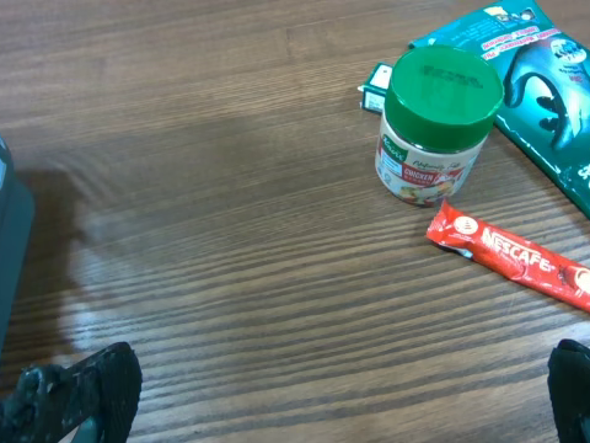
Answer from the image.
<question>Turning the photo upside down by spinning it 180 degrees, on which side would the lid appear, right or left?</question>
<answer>left</answer>
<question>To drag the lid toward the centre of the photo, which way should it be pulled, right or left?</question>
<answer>left</answer>
